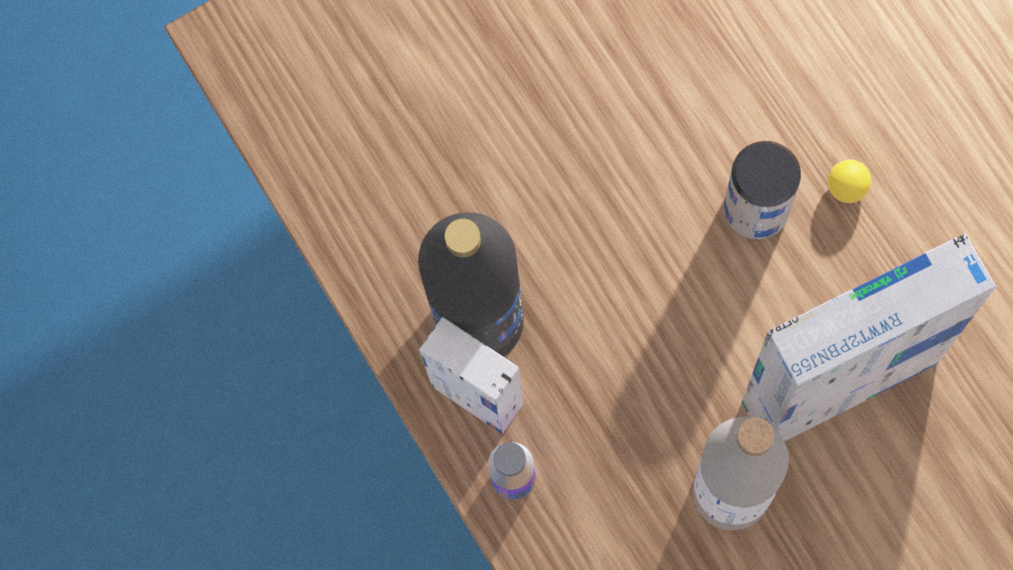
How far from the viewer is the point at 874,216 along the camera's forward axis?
2118 mm

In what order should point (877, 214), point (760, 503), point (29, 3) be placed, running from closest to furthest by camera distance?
point (760, 503) → point (877, 214) → point (29, 3)

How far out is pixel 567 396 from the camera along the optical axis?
208.3 centimetres

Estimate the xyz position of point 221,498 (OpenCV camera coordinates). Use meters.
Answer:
(-0.398, 0.297, 2.944)

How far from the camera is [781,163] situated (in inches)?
79.04

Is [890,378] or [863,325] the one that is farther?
[890,378]

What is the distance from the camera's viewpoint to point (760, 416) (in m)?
2.01

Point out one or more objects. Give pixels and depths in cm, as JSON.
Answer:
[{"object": "bottle", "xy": [512, 471], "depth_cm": 194.3}, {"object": "can", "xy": [761, 189], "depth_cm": 200.2}]

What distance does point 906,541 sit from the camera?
203.6cm

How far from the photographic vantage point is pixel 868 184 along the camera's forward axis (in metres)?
2.09

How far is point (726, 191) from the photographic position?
2077 mm

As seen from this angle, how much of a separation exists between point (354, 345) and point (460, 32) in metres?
0.90

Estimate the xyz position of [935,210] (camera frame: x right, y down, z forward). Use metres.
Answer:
(0.429, -0.074, 2.117)

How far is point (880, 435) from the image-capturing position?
2062mm

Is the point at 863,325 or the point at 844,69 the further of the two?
the point at 844,69

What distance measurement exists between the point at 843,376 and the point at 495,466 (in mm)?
332

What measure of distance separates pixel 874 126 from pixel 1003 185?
0.14m

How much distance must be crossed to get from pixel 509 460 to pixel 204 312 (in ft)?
3.80
